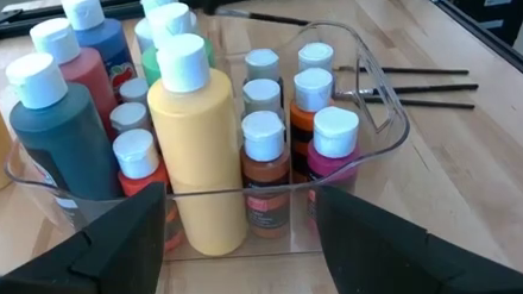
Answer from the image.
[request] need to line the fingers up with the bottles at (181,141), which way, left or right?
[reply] Looks like left.
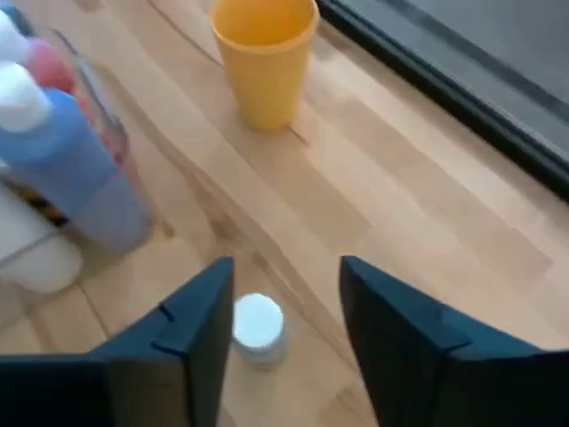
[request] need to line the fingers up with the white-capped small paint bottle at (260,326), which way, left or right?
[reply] Looks like left.
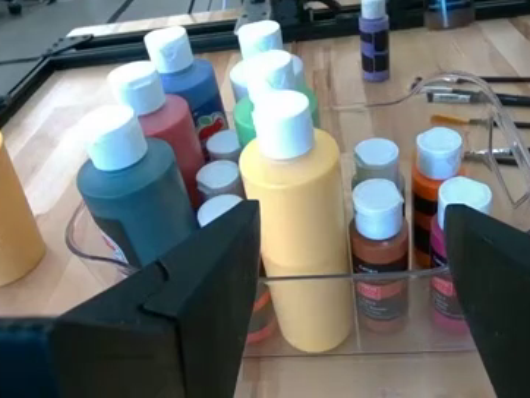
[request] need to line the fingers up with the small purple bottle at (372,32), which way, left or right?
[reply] Looks like right.
